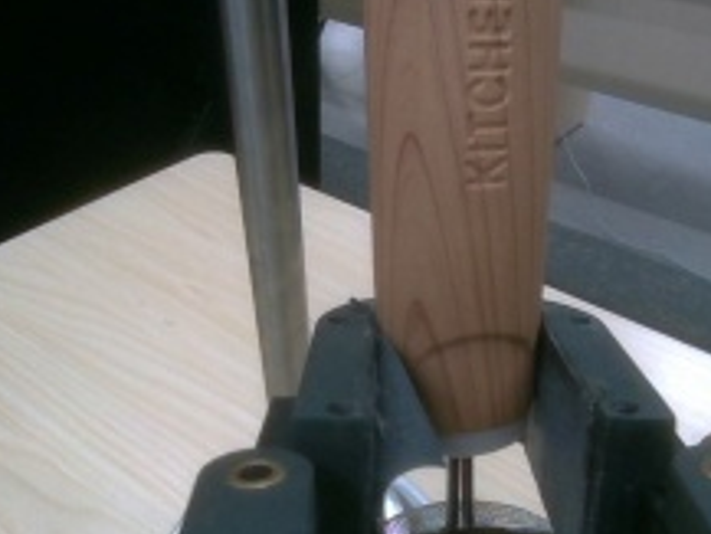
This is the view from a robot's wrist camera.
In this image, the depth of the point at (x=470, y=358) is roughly 94 mm.
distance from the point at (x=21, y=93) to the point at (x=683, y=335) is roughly 1363 mm
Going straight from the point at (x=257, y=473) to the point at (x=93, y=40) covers 1344 mm.
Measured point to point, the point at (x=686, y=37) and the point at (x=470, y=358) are 1659 mm apart.
